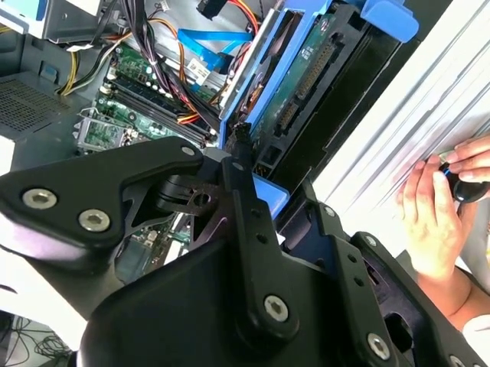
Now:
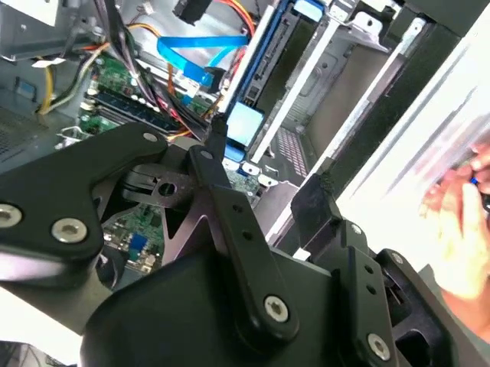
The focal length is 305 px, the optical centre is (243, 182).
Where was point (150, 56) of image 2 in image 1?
[163, 48]
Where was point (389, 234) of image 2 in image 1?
[371, 220]
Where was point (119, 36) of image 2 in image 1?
[142, 28]
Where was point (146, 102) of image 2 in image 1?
[159, 89]
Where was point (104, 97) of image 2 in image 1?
[121, 82]
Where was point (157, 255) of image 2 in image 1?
[159, 232]
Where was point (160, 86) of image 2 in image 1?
[173, 73]
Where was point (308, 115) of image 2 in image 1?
hidden
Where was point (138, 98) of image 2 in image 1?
[152, 85]
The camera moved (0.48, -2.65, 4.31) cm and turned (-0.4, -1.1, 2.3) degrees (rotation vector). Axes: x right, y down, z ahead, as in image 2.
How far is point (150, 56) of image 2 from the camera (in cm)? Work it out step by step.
In image 1: (163, 48)
Lens distortion: small
With the camera's turn undone = (163, 48) rotated by (0.4, 1.1, -2.3) degrees = (164, 49)
Shift in x = 164 − 150 = 14 px
Pixels from centre = 164 − 243 = -79 px
Depth = (focal length × move right − pixels from centre × move ahead) ÷ shift = (305 × 0.48 − (-79) × 4.31) ÷ 14 = (146.4 − (-340.49)) ÷ 14 = 486.89 ÷ 14 = 34.8 cm
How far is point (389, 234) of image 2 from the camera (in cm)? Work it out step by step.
In image 1: (371, 220)
Lens distortion: small
With the camera's turn undone = (371, 220) rotated by (0.4, 1.1, -2.3) degrees = (379, 213)
Shift in y = 213 − 234 = -21 px
Pixels from centre = 213 − 182 = 31 px
Depth = (focal length × move down − pixels from centre × move ahead) ÷ shift = (305 × (-2.65) − 31 × 4.31) ÷ (-21) = (-808.25 − 133.61) ÷ (-21) = -941.86 ÷ (-21) = 44.9 cm
